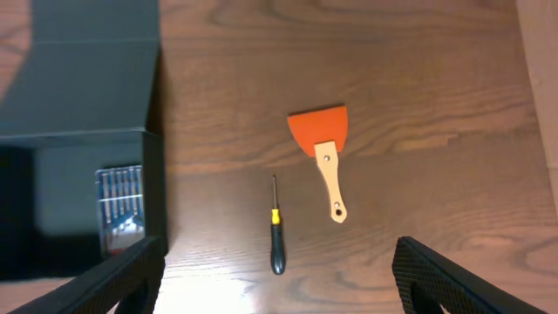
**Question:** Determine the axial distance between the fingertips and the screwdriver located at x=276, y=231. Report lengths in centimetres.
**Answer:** about 28.3 centimetres

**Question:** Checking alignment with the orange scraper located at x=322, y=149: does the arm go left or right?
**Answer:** right

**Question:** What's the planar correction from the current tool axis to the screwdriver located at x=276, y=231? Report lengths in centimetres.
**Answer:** left by 0.2 centimetres and down by 22.1 centimetres

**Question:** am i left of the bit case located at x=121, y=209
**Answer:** no

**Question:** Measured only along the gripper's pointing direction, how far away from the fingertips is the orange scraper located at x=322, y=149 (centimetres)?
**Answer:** about 34.4 centimetres

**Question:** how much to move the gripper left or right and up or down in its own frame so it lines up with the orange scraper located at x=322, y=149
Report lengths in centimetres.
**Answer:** right by 7.0 centimetres and down by 10.7 centimetres

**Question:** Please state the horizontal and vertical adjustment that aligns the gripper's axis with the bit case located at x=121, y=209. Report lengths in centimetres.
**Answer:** left by 23.9 centimetres and down by 18.2 centimetres

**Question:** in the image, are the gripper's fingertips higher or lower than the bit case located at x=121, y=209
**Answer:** lower

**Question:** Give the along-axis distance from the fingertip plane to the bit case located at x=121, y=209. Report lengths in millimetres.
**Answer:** about 284 millimetres

